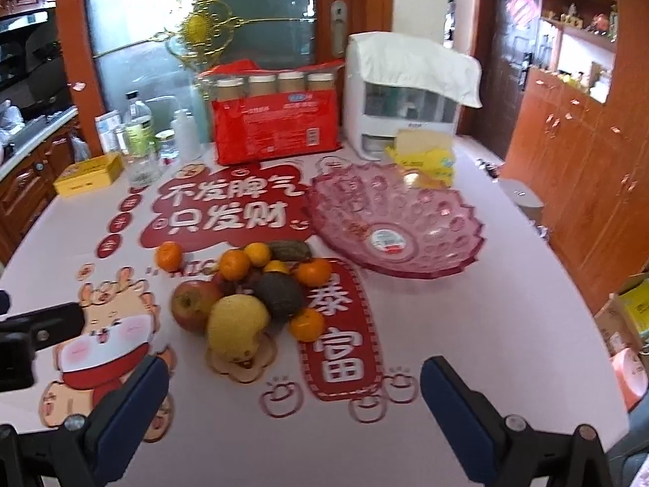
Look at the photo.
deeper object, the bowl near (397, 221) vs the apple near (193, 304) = bowl
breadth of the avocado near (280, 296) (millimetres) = 45
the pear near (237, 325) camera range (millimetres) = 294
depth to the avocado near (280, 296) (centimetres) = 32.5
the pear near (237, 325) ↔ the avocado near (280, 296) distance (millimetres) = 59
